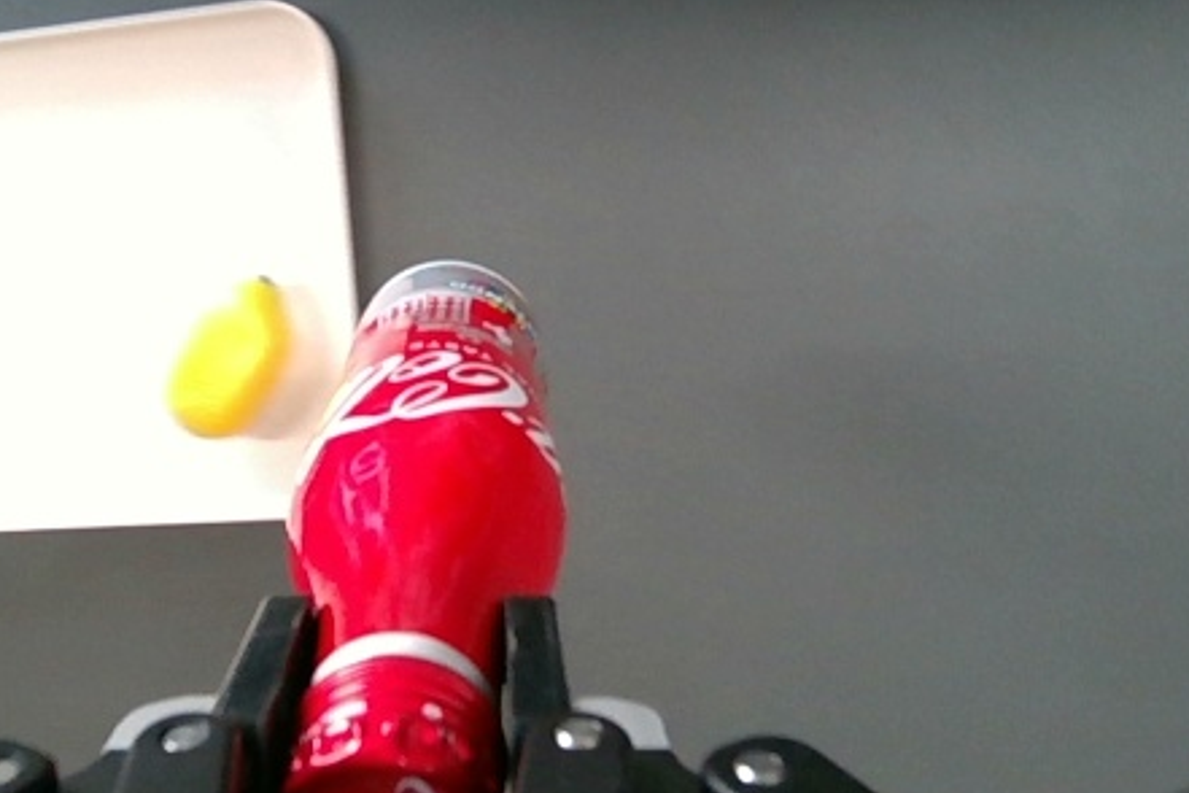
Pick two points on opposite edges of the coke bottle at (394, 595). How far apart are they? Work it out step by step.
Physical size ~ 3.5 cm
Endpoints: (302, 594), (544, 598)
Apparent size = sqrt((544 - 302)**2 + (598 - 594)**2) = 242 px
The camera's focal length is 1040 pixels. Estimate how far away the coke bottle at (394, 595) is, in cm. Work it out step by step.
Distance = focal length * physical size / apparent size = 1040 * 3.5 / 242 = 15.0 cm
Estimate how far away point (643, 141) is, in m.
0.500
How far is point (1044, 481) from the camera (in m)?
0.485
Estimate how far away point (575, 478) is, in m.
0.513
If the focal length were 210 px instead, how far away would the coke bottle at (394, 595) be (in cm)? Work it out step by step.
Distance = focal length * physical size / apparent size = 210 * 3.5 / 242 = 3.0 cm
